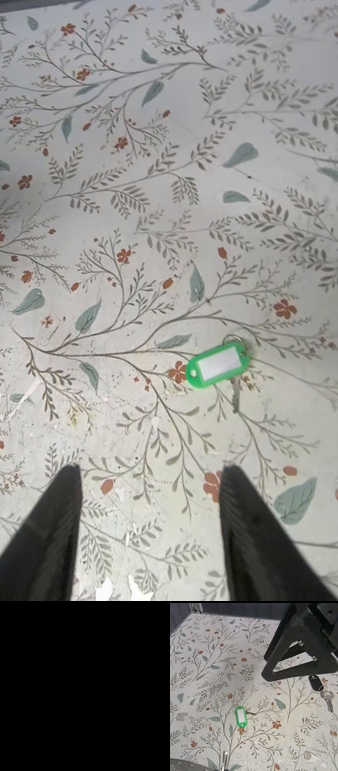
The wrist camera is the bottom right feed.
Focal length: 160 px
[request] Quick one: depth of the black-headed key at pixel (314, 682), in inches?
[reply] 16.8 in
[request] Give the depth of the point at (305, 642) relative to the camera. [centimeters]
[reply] 17.1 cm
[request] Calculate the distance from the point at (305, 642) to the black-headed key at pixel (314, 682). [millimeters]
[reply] 272 mm
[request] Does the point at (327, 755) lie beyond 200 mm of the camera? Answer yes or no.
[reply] yes
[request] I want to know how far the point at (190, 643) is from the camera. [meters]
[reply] 0.541 m
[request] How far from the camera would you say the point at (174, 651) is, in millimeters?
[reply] 517 mm
